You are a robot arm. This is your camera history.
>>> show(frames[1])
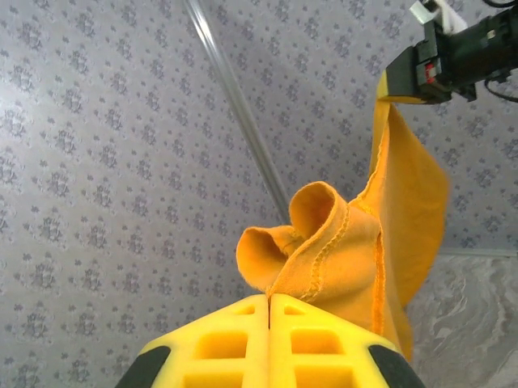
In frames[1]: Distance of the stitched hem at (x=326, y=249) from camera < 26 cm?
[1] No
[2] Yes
[2]
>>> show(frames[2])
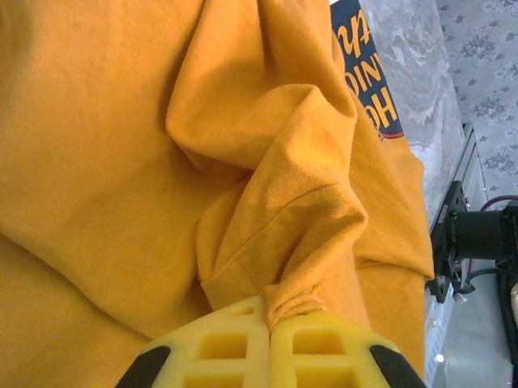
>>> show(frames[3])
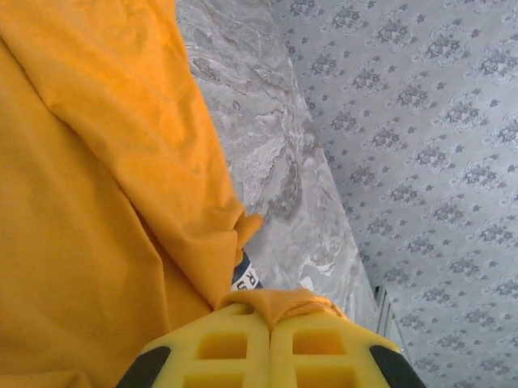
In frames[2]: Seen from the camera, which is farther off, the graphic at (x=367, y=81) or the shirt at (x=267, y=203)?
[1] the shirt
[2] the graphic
[2]
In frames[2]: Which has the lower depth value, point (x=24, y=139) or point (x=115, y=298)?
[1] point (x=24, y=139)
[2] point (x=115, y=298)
[1]
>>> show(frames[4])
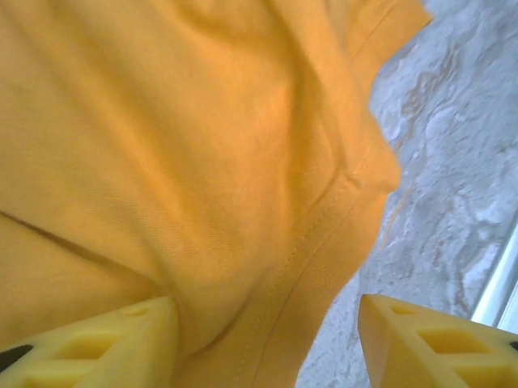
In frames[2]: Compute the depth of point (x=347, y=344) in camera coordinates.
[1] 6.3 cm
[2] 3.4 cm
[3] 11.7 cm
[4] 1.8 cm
[1]
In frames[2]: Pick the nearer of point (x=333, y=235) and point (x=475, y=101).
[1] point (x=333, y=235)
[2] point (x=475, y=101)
[1]
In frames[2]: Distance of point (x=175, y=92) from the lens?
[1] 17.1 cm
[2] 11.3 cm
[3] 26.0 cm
[2]
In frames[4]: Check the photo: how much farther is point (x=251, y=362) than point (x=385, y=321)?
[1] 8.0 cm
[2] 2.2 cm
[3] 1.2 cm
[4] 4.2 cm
[4]
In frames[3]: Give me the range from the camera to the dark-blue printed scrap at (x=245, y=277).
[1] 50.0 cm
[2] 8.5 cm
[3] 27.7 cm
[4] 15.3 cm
[3]
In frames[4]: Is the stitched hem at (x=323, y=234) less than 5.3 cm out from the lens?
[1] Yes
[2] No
[2]
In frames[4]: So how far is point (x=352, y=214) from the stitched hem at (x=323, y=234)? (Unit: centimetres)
1.4 cm
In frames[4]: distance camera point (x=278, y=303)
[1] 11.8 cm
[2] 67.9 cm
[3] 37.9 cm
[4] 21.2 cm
[1]
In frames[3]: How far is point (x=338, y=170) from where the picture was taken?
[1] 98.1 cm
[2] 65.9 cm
[2]
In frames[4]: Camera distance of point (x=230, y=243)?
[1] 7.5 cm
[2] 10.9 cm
[2]
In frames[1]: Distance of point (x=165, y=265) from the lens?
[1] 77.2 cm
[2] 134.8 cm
[1]
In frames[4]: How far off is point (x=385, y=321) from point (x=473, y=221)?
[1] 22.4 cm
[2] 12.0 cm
[2]
